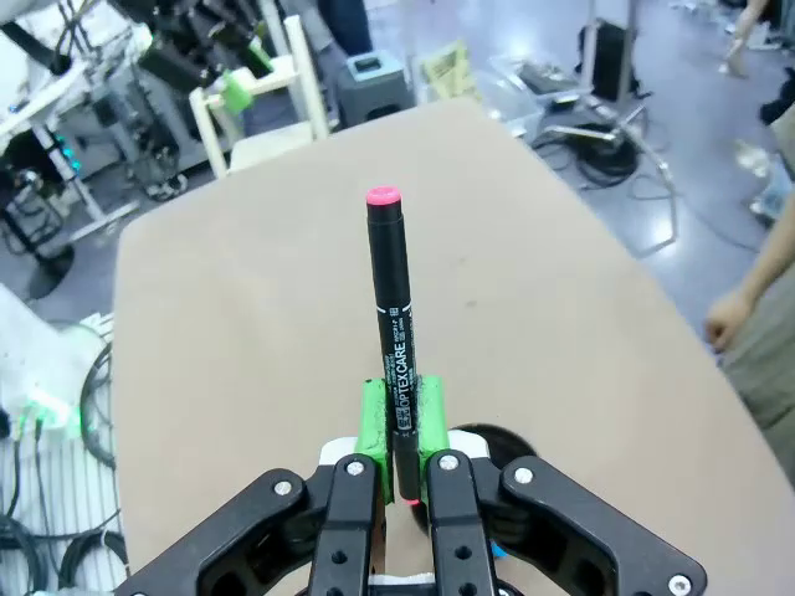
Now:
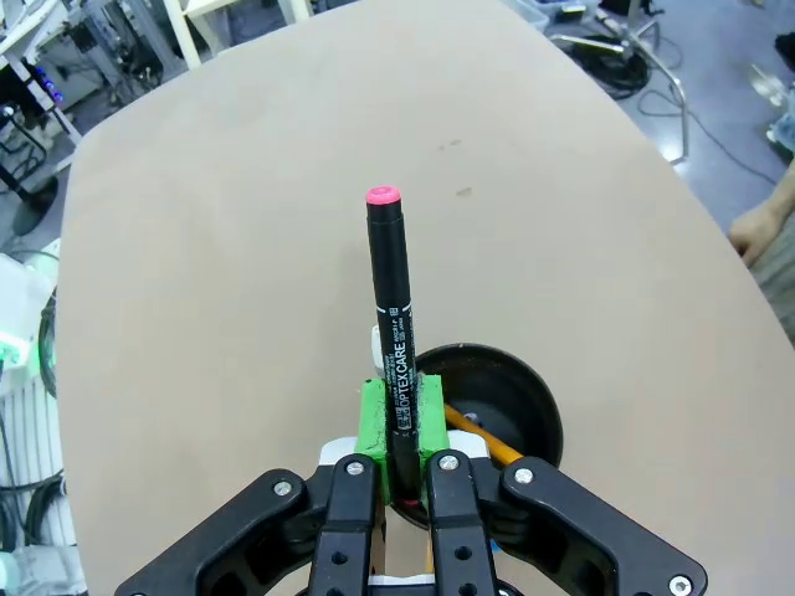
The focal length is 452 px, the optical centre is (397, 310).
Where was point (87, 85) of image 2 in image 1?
[105, 157]
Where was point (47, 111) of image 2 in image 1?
[67, 180]
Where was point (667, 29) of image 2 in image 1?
[655, 112]
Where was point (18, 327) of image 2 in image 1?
[61, 391]
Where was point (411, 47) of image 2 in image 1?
[425, 169]
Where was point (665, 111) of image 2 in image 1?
[654, 194]
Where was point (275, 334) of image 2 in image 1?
[320, 415]
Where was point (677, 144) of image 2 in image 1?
[667, 225]
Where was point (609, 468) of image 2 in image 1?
hidden
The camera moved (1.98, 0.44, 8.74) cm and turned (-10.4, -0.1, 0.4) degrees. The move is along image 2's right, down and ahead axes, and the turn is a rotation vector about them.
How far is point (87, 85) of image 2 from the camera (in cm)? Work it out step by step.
In image 1: (105, 157)
Lens distortion: too large to triangulate
Estimated depth: about 197.0 cm
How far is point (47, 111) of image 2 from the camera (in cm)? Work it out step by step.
In image 1: (67, 180)
Lens distortion: too large to triangulate
Estimated depth: about 153.2 cm
